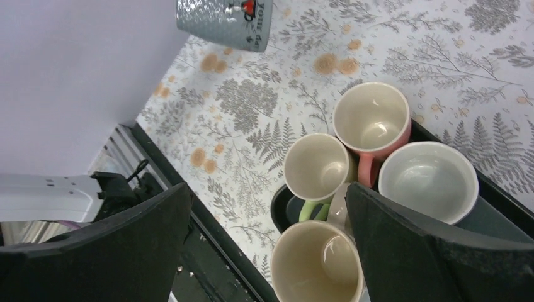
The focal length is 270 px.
Using clock directions with 12 straight ahead, is the handle near (368, 166) nearer 9 o'clock or 3 o'clock for someone behind the camera facing the same way? 3 o'clock
If the camera had to face away from the handle near (368, 166), which way would it rotate, right or left? left
If this photo were cropped to just its right half, would most of the tray near (499, 218) survive the crop? yes
Gust hitting the tray near (499, 218) on its centre-facing side: would it move right or left in the photo? right
